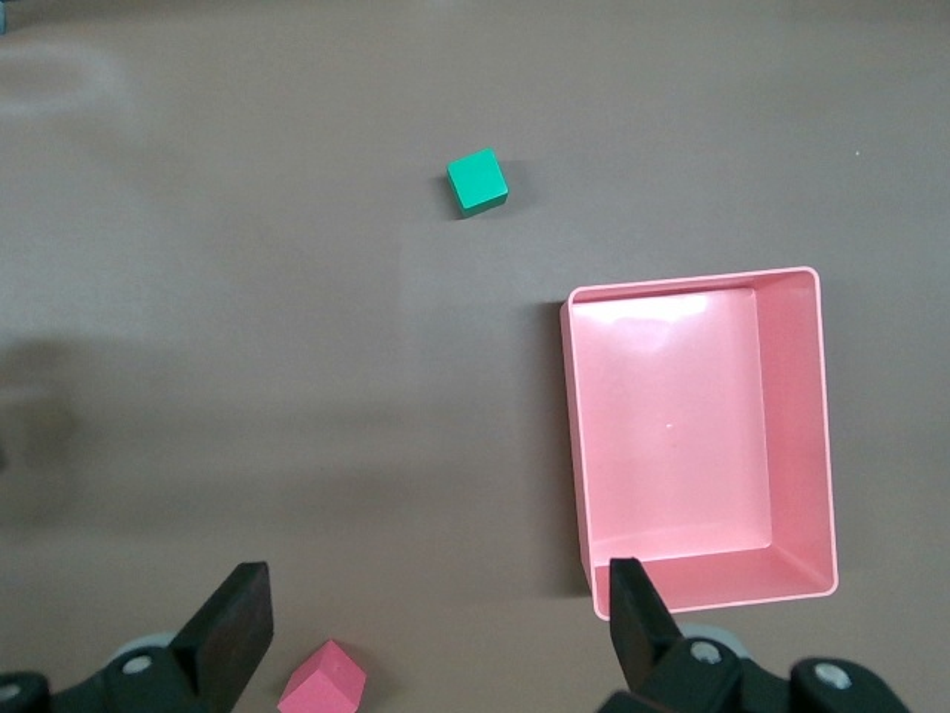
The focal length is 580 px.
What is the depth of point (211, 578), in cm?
64.5
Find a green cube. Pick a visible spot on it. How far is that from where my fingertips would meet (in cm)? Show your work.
Where the fingertips would meet: at (440, 568), depth ≈ 16.4 cm
Green cube: at (477, 178), depth ≈ 57.5 cm
Forward = object depth - fingertip depth = 57.5 - 16.4 = 41.1 cm
Right of the fingertips ≈ 0.9 cm
Down from the fingertips ≈ -24.0 cm
Straight-line distance = sqrt(forward^2 + right^2 + down^2) = sqrt(41.1^2 + 0.9^2 + (-24.0)^2) = 47.6 cm
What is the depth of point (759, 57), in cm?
62.6
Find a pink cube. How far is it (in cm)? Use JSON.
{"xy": [328, 684], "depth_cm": 58.6}
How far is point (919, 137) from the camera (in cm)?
63.5
